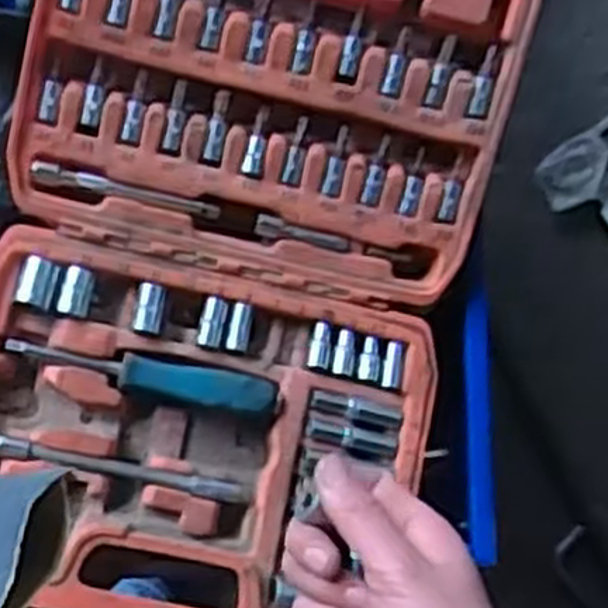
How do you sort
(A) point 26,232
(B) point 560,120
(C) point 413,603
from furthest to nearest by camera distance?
(B) point 560,120 → (A) point 26,232 → (C) point 413,603

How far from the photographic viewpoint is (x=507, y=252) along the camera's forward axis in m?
1.291

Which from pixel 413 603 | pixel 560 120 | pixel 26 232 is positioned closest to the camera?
pixel 413 603

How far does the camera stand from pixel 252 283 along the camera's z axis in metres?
0.575

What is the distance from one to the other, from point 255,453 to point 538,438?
77.4 centimetres

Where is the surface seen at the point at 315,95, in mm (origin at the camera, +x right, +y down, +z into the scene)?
(5, -106, 574)

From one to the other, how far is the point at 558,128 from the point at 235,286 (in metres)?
0.808

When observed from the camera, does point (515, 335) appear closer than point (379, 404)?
No

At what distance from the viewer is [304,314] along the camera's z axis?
58.0 cm

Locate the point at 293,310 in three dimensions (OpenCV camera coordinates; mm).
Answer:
(-6, 4, 579)

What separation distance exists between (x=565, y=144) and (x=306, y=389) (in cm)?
79.8

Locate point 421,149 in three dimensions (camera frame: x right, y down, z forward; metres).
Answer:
(0.060, -0.080, 0.593)

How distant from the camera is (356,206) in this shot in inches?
23.11

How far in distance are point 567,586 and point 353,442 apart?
2.585 ft

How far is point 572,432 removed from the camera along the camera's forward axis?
129.0 cm

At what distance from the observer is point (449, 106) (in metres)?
0.587

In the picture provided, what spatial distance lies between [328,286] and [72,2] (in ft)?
0.632

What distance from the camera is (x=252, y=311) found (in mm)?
577

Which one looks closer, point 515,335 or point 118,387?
point 118,387

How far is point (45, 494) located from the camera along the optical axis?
32.1cm

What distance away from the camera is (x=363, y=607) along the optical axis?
43.1 centimetres

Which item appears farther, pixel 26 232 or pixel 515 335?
pixel 515 335

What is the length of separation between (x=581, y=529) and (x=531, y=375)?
0.189 m
